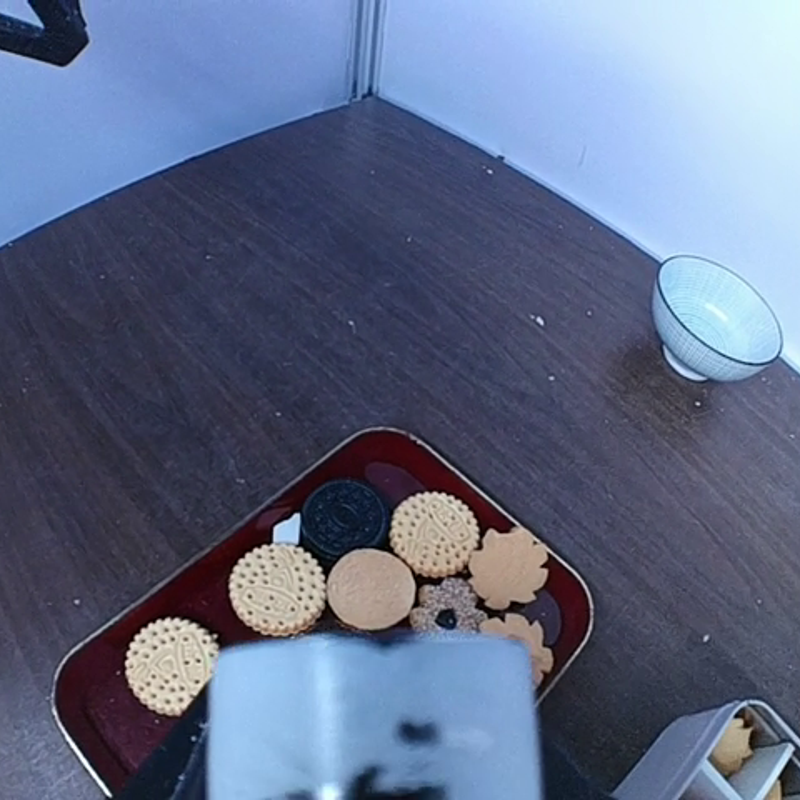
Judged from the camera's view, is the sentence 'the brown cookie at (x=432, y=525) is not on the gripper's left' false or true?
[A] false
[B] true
[B]

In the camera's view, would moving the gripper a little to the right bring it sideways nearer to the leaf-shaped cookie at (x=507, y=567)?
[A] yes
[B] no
[A]

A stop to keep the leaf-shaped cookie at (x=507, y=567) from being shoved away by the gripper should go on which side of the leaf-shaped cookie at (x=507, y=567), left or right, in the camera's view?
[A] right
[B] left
[A]

